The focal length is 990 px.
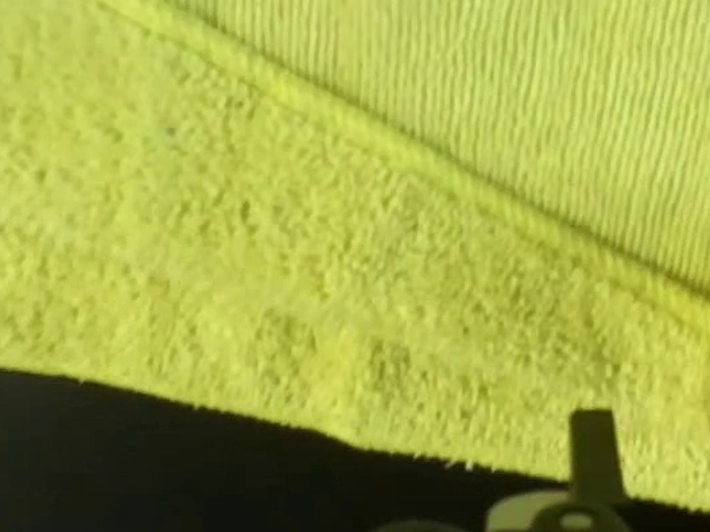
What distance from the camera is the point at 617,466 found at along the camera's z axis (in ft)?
0.456

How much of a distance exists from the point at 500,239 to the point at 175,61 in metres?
0.073

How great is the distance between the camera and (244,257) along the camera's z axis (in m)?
0.222

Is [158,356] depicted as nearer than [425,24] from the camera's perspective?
No

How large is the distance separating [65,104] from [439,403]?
9.9 centimetres

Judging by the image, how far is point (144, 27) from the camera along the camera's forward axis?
0.208 m

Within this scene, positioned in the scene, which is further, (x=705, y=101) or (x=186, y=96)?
(x=186, y=96)

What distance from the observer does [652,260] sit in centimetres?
19.9

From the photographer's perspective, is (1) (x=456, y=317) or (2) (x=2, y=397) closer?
(1) (x=456, y=317)

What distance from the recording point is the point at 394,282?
0.215 metres

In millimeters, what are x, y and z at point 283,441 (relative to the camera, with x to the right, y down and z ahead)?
(-17, 43, 246)

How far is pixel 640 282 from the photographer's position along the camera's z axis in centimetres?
19.9

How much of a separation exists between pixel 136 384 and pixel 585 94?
0.420ft

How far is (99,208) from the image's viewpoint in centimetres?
22.7

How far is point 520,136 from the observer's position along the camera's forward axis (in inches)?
7.78

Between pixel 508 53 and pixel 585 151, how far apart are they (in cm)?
2.4

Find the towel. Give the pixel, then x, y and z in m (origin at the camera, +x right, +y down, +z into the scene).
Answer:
(198,213), at (-0.032, -0.011, 0.220)

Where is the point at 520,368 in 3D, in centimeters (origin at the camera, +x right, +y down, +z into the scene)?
(3.6, 2.3, 21.5)
